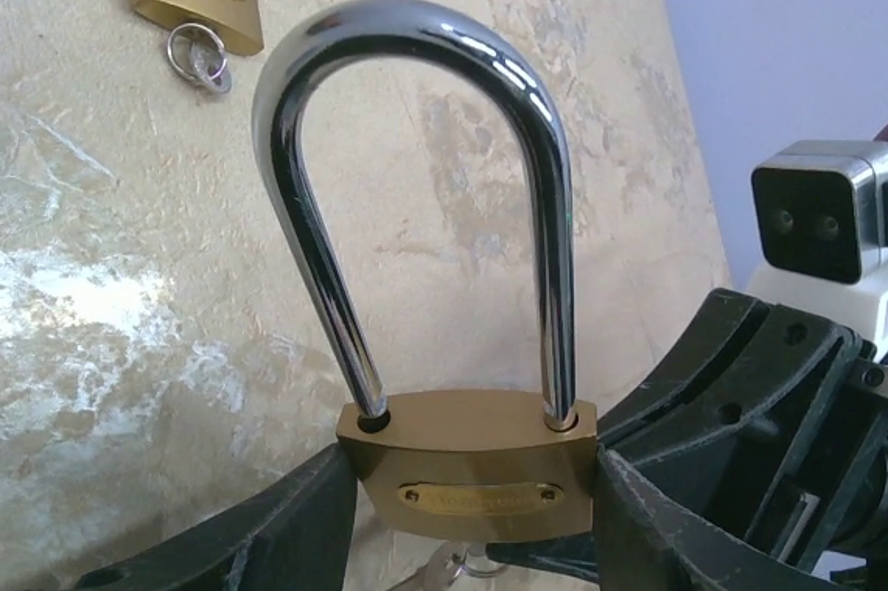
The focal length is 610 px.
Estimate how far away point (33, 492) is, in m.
0.134
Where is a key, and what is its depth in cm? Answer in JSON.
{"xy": [444, 566], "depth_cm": 22.8}
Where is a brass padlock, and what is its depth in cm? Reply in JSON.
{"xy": [468, 465], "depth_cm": 12.7}
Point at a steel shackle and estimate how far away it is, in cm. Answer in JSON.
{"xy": [378, 27], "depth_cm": 7.1}
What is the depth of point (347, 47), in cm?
7.3
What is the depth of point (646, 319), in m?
0.414
